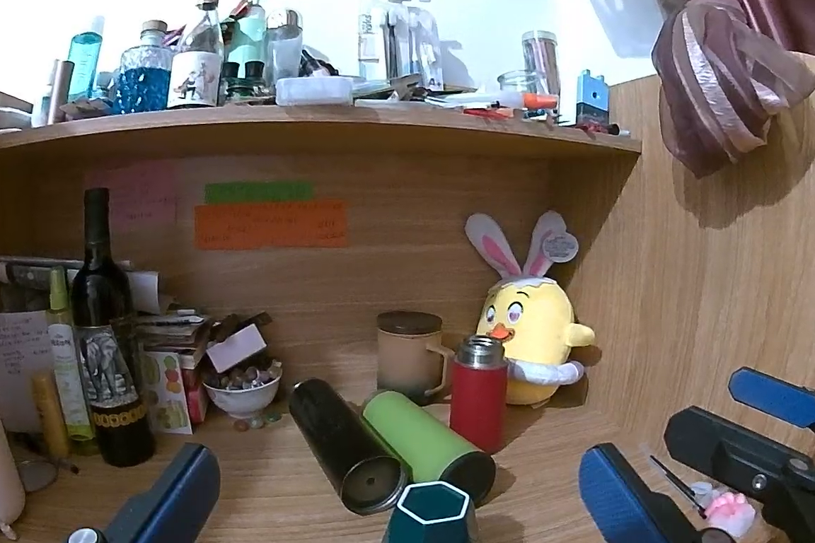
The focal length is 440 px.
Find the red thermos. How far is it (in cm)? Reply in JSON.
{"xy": [477, 394], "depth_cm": 44.5}
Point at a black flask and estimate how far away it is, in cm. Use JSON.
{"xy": [344, 454], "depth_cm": 37.0}
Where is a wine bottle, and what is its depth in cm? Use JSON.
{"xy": [107, 348], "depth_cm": 35.9}
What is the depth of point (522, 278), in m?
0.590
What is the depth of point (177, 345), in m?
0.457
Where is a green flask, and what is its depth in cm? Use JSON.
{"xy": [426, 444], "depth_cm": 38.4}
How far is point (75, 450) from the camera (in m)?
0.393
